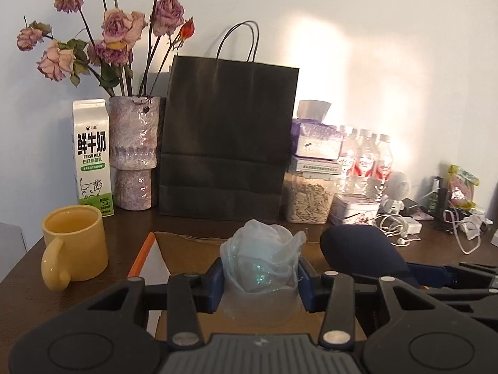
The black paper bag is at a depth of 48.9 cm.
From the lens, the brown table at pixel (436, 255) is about 47.7 cm away.
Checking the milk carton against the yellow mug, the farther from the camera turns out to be the milk carton.
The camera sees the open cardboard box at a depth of 31.7 cm.
